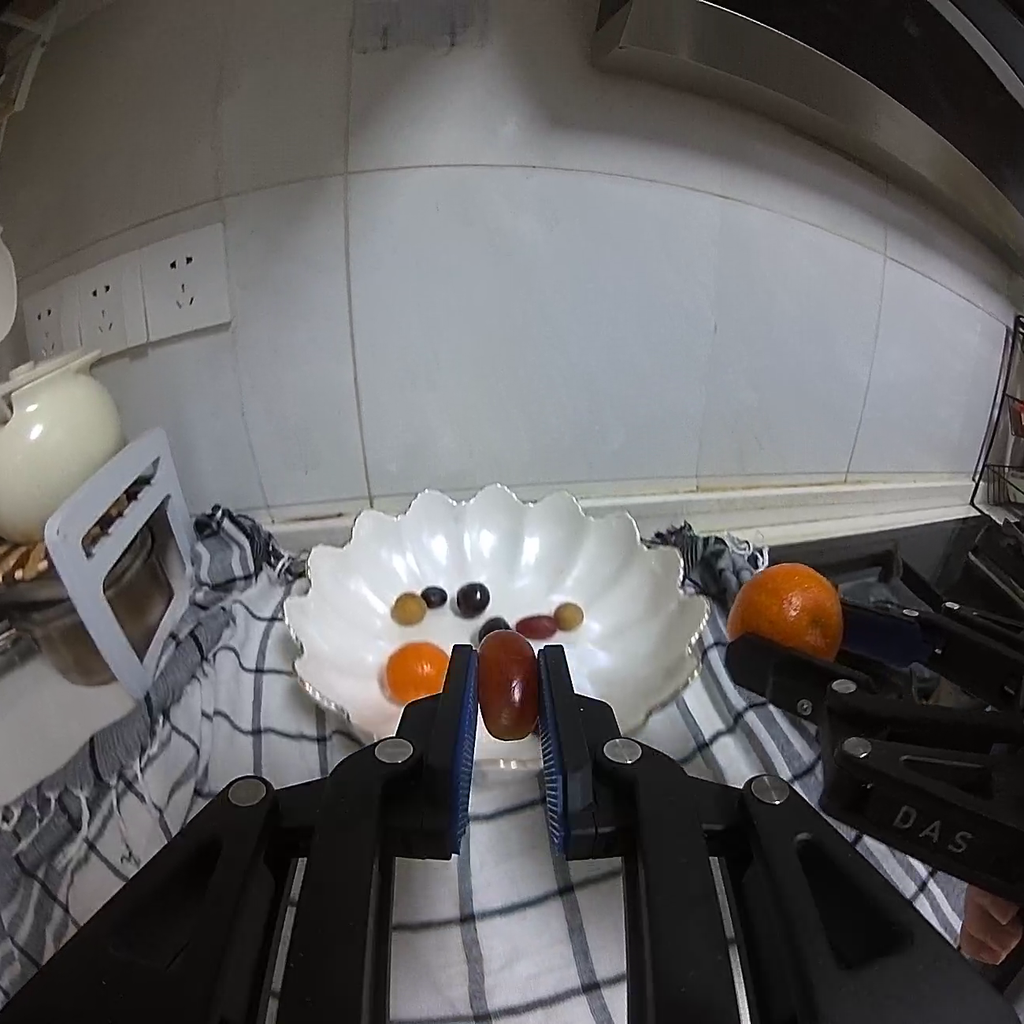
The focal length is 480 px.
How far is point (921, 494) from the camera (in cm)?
55.9
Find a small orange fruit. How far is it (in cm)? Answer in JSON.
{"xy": [789, 606], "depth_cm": 14.0}
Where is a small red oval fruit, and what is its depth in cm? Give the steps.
Location: (505, 655)
Opposite edges: (507, 630), (507, 740)
Span in the image = 740 - 630 = 110 px
Actual span ≈ 2.8 cm
Depth = focal length × actual span / span in the image = 480 × 2.8 / 110 = 12.2 cm
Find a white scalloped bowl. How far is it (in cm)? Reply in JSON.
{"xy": [540, 556], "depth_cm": 43.2}
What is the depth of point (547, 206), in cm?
33.3
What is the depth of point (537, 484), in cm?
47.2
